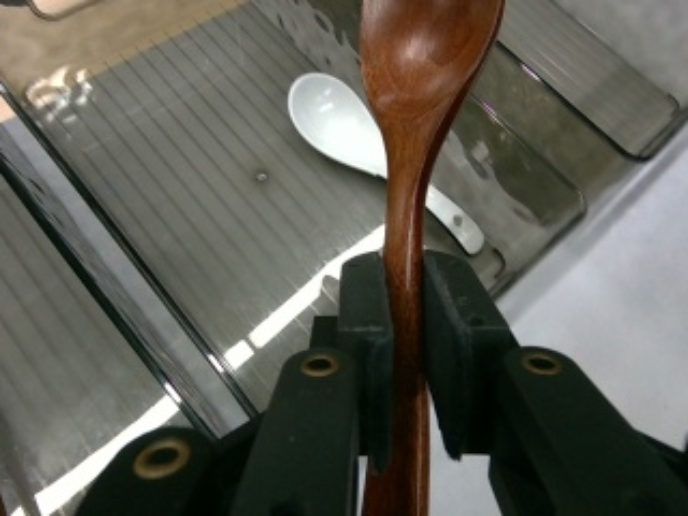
* **point-to-point distance the spoon at (413, 130)–the spot at pixel (592, 185):** 0.23 metres.
* **line length the spot at pixel (551, 314) to the spot at pixel (198, 304):** 0.18 metres.
* **viewer distance to the spoon at (413, 130):** 0.10 metres.
* **further back: the spot at pixel (198, 304) or the spot at pixel (592, 185):** The spot at pixel (592, 185).
* **measured depth of the spot at pixel (54, 149):** 0.26 metres.
* **the spot at pixel (478, 302) or the spot at pixel (551, 314) in front:** The spot at pixel (478, 302).
* **the spot at pixel (142, 155) / the spot at pixel (635, 35) distance:** 0.32 metres.
